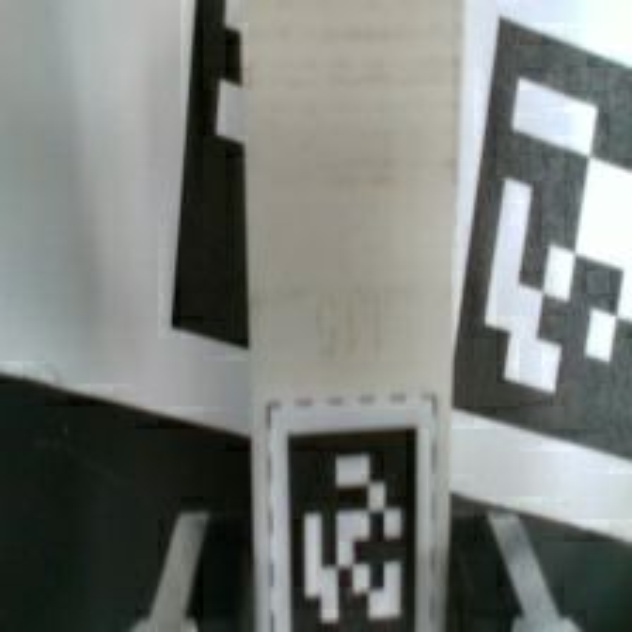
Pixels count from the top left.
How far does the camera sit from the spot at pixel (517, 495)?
About 0.104 m

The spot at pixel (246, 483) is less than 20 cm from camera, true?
Yes

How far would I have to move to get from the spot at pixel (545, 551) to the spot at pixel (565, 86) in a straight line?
About 0.060 m

